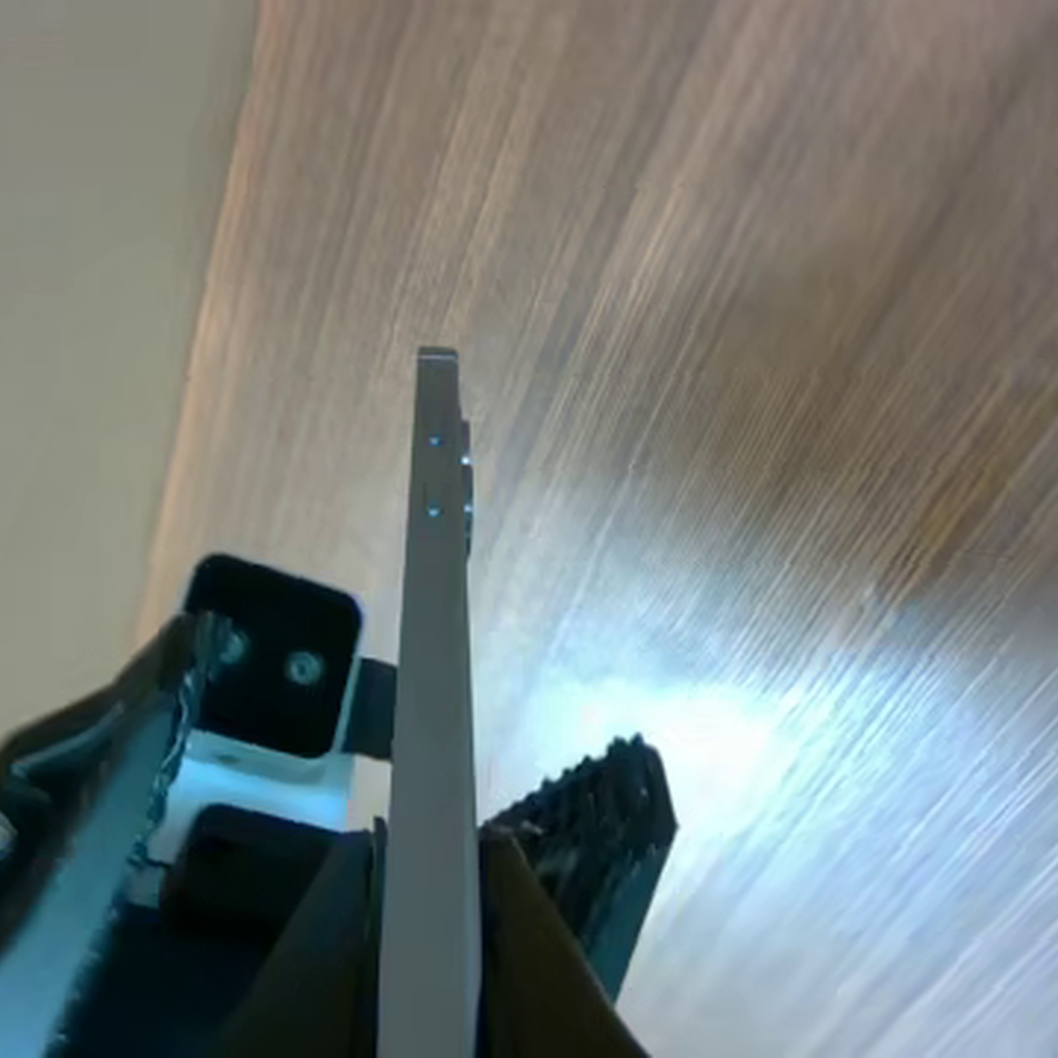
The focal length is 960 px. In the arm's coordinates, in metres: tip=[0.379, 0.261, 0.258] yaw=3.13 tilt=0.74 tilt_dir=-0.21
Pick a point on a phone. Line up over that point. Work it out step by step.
Phone: pixel (436, 592)
Spot straight below the gripper: (1031, 455)
Offset right in the image ≈ -0.015 m
Offset up in the image ≈ 0.022 m, ignoring height (the point only appears below the landing spot because of the viewpoint)
Image right, in the arm's axes = (cos(yaw), sin(yaw)) = (cos(3.13), sin(3.13)) = (-1.000, 0.012)
Image up, in the arm's axes = (-sin(yaw), cos(yaw)) = (-0.012, -1.000)
Move = offset right × image right + offset up × image up = -0.015 × (-1.000, 0.012) + 0.022 × (-0.012, -1.000) = (0.015, -0.022) m
Target = tip + move = (0.379, 0.261) + (0.015, -0.022) = (0.394, 0.239) m
Length of the move = √(0.015² + (-0.022)²) = 0.027 m
Lined up already (within 0.02 m)? 0.027 ≥ 0.02, so no
